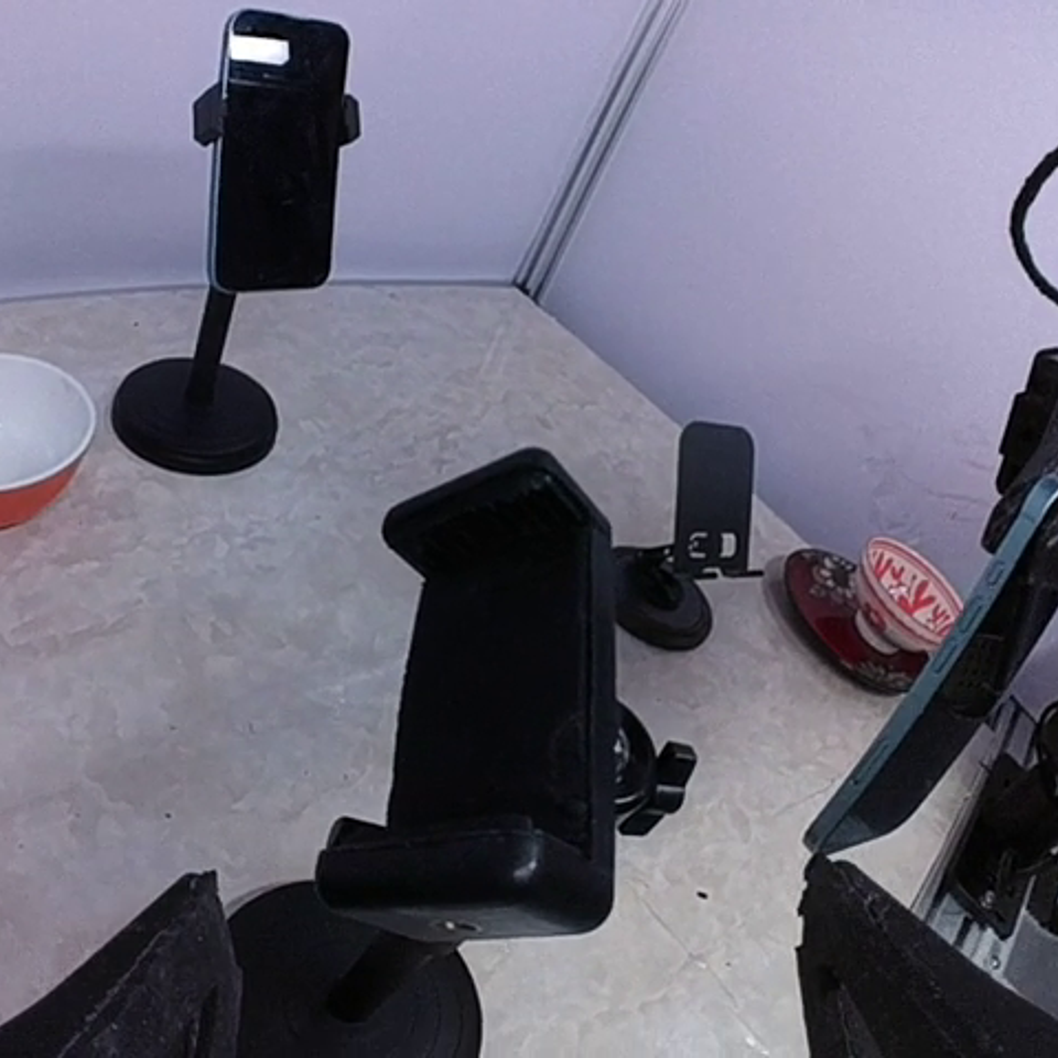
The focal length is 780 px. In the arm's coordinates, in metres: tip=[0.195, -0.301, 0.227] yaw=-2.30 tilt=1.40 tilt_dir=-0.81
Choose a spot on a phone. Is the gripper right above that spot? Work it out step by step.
Phone: pixel (281, 65)
Spot straight below the gripper: (516, 915)
Error right in the picture: about -0.132 m
Error up in the picture: about 0.354 m
Picture right, in the arm's axes = (cos(yaw), sin(yaw)) = (cos(-2.30), sin(-2.30)) = (-0.666, -0.746)
Picture up, in the arm's axes = (-sin(yaw), cos(yaw)) = (0.746, -0.666)
Move = error right * picture right + error up * picture up = -0.132 * (-0.666, -0.746) + 0.354 * (0.746, -0.666) = (0.352, -0.137) m
New position = tip + move = (0.195, -0.301) + (0.352, -0.137) = (0.547, -0.438) m
Length of the move = sqrt(0.352^2 + (-0.137)^2) = 0.378 m
Lined up (within 0.02 m)? 0.378 >= 0.02, so no
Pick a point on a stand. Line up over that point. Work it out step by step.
Stand: pixel (192, 417)
Spot straight below the gripper: (516, 915)
Error right in the picture: about -0.131 m
Error up in the picture: about 0.371 m
Picture right, in the arm's axes = (cos(yaw), sin(yaw)) = (cos(-2.30), sin(-2.30)) = (-0.666, -0.746)
Picture up, in the arm's axes = (-sin(yaw), cos(yaw)) = (0.746, -0.666)
Move = error right * picture right + error up * picture up = -0.131 * (-0.666, -0.746) + 0.371 * (0.746, -0.666) = (0.364, -0.149) m
New position = tip + move = (0.195, -0.301) + (0.364, -0.149) = (0.559, -0.450) m
Length of the move = sqrt(0.364^2 + (-0.149)^2) = 0.393 m
Lined up before the move (within 0.02 m)? 0.393 >= 0.02, so no
